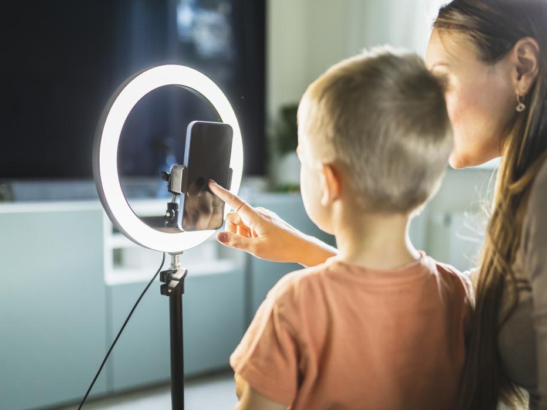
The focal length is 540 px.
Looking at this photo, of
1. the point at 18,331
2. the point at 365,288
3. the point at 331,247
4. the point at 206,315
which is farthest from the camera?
the point at 206,315

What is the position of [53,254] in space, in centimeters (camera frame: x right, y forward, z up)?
(-75, 188, -17)

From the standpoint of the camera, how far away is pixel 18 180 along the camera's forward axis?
2.10m

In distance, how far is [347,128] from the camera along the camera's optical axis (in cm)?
62

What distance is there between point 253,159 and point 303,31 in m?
0.88

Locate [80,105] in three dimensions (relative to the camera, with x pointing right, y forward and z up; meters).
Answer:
(-0.78, 2.21, 0.40)

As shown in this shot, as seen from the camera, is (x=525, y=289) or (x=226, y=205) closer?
(x=525, y=289)

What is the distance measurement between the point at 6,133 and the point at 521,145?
1.90 metres

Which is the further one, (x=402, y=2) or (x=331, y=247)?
(x=402, y=2)

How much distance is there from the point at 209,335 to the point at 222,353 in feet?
0.38

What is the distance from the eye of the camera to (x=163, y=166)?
2441 mm

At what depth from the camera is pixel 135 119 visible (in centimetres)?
237

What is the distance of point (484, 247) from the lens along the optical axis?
781 mm

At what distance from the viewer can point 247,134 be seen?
2.74 meters

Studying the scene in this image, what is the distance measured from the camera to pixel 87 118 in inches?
87.7

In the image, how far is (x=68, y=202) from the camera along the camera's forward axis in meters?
2.06

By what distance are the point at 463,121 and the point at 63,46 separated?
1807 mm

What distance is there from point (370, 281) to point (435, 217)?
2013 millimetres

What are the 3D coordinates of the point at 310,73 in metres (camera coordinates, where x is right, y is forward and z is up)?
(0.21, 3.13, 0.76)

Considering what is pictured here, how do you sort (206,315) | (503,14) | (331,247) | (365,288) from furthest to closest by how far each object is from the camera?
(206,315)
(331,247)
(503,14)
(365,288)

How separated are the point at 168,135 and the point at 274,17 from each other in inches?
39.8

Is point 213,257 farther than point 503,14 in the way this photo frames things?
Yes

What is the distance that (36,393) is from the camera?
1870mm
